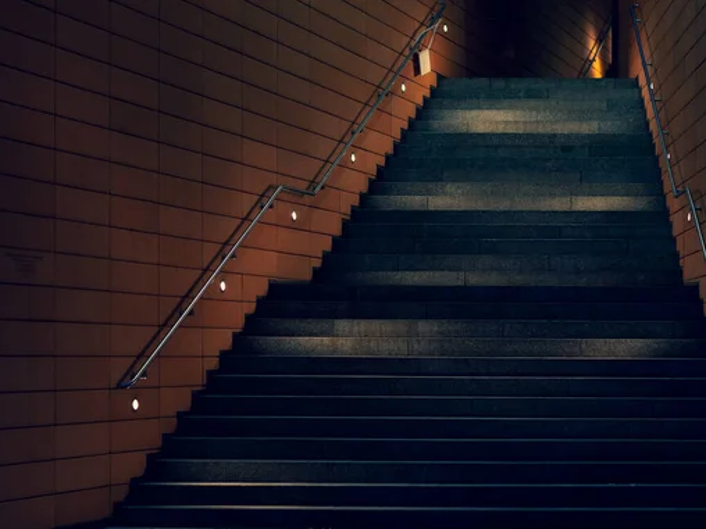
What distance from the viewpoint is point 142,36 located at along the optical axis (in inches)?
255

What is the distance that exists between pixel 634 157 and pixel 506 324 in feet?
8.69

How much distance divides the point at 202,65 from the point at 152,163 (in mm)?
929

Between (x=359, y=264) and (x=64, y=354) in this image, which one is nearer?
(x=64, y=354)

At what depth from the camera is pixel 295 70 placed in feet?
26.2

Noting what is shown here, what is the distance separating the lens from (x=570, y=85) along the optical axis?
1022 cm

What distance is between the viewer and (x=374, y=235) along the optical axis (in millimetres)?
8271

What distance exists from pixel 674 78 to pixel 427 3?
3.27 meters

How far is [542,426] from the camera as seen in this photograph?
6212 millimetres

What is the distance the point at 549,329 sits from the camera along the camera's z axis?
6.91 meters

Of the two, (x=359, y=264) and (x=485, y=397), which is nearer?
(x=485, y=397)

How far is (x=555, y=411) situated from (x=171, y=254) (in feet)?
9.05

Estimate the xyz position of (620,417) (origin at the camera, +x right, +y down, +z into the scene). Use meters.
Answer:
(1.73, 0.99, 6.33)

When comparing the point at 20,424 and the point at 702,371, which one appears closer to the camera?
the point at 20,424

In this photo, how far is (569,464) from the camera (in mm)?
5936

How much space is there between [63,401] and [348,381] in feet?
6.19

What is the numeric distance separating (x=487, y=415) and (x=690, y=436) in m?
1.28

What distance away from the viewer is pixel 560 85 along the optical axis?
1022 centimetres

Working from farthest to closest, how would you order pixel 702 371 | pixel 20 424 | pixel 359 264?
1. pixel 359 264
2. pixel 702 371
3. pixel 20 424

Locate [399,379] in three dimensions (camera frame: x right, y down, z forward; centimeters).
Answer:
(31, 78, 662)

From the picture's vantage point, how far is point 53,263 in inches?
226

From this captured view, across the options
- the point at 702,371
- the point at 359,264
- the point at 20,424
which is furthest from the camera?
the point at 359,264

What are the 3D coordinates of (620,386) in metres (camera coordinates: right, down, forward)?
(1.77, 0.81, 6.49)
